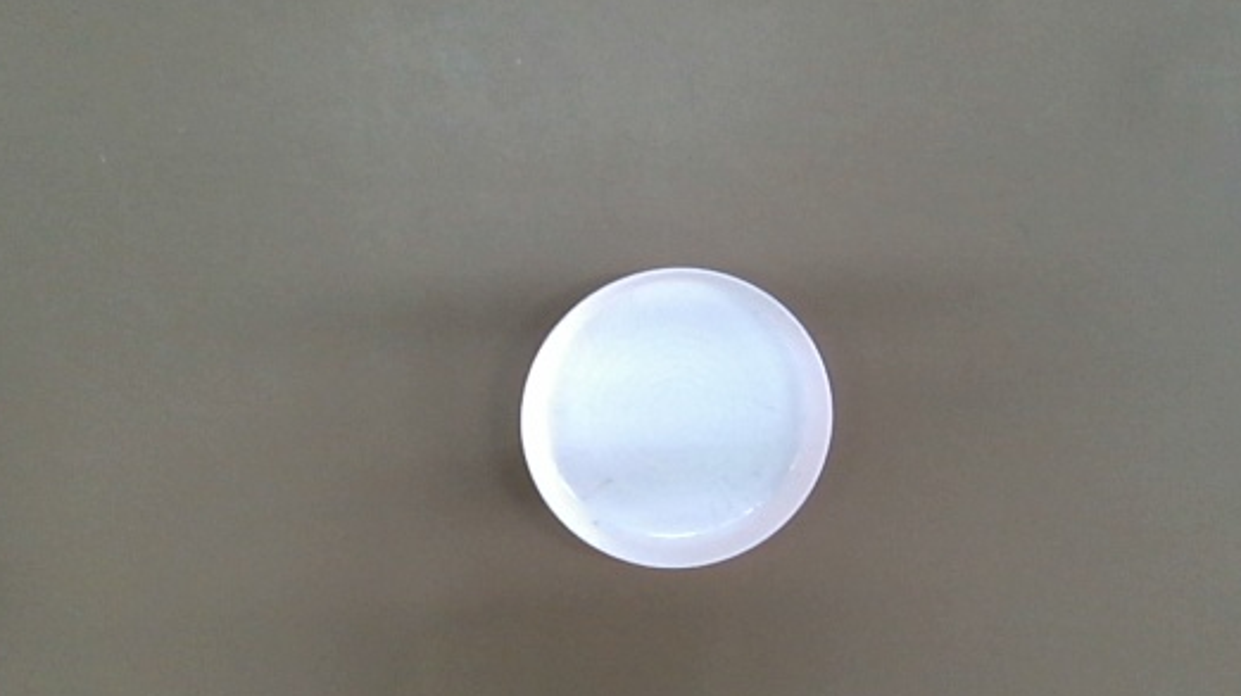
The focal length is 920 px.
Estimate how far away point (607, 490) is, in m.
0.57
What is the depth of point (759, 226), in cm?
53.5
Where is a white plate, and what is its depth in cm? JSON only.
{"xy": [676, 407], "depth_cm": 56.0}
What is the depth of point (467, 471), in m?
0.57
